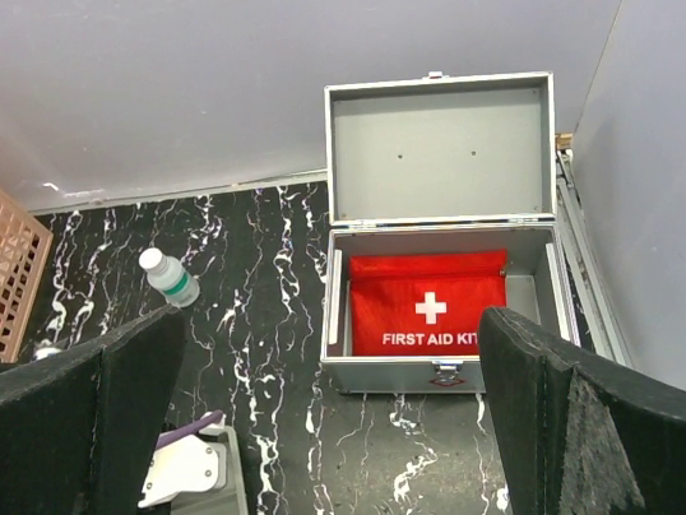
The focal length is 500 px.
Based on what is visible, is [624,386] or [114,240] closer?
[624,386]

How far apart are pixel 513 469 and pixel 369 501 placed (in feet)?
1.535

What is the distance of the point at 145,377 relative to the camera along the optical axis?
0.120m

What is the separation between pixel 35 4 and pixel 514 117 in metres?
0.559

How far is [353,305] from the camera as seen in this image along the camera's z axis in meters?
0.612

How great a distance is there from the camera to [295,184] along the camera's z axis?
30.65 inches

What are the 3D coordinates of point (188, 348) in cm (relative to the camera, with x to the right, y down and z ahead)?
(-20.2, 11.9, 66.0)

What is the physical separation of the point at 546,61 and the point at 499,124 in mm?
146

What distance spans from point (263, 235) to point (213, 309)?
0.129 m

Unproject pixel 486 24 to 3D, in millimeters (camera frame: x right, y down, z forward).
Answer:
(174, -283, 601)

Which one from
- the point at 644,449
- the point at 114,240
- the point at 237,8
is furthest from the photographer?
the point at 114,240

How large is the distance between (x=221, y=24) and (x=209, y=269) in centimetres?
32.1

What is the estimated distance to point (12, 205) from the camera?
0.717 metres

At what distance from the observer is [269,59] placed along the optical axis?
0.636 meters

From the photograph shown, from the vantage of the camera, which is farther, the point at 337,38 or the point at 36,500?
the point at 337,38

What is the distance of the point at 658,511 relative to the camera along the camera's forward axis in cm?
6.5

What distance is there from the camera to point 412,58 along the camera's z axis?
0.638 meters

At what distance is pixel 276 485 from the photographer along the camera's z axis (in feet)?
1.830

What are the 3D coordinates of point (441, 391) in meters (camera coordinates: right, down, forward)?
(0.114, 0.155, 0.575)

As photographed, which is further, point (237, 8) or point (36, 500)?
point (237, 8)

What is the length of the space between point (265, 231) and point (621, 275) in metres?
0.480

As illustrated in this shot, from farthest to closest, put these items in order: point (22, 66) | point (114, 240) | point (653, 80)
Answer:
point (114, 240) → point (22, 66) → point (653, 80)

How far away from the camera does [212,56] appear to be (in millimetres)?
631
